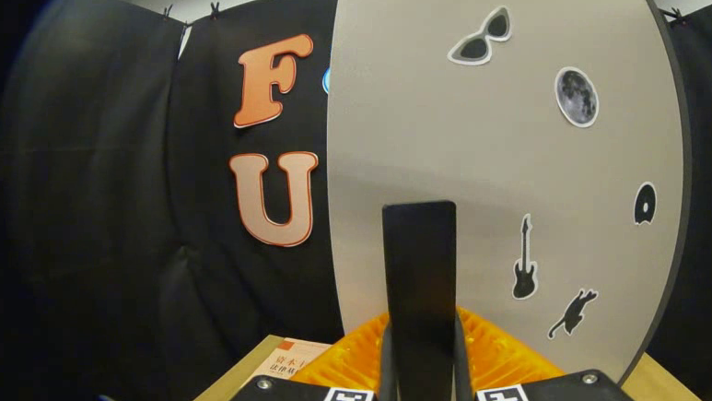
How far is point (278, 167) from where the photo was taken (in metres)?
0.818

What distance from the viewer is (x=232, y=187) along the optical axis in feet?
2.903

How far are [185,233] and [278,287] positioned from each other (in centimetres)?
40.6

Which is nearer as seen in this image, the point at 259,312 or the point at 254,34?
the point at 254,34

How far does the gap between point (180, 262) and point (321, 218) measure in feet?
1.968

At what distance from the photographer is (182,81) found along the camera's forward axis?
2.934 feet

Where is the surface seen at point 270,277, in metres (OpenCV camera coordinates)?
(-0.277, 0.271, 0.898)

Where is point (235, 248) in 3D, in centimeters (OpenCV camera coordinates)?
(-39.9, 17.8, 92.2)

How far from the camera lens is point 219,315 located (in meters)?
0.966

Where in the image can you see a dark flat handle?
(421, 293)

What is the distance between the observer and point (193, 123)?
89.5 centimetres

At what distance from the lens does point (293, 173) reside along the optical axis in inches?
31.64

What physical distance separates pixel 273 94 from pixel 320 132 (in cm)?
20.9

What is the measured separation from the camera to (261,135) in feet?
2.700

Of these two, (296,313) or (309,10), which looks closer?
(309,10)

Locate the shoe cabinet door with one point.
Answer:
(471, 146)

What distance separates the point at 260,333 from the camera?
955 mm

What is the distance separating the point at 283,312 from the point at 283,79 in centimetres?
80.2

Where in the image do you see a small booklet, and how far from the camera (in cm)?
(287,363), 57.0 cm
